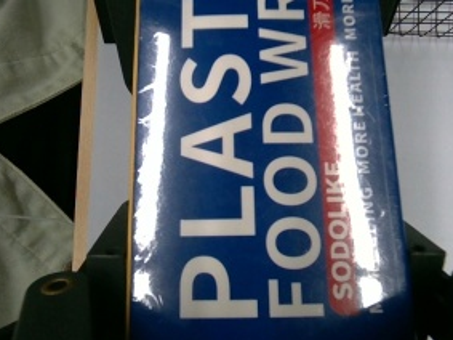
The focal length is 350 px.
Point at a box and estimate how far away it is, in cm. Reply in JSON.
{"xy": [271, 284], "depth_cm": 6.6}
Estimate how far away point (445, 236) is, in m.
0.24
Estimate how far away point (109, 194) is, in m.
0.25
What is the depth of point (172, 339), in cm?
6.5
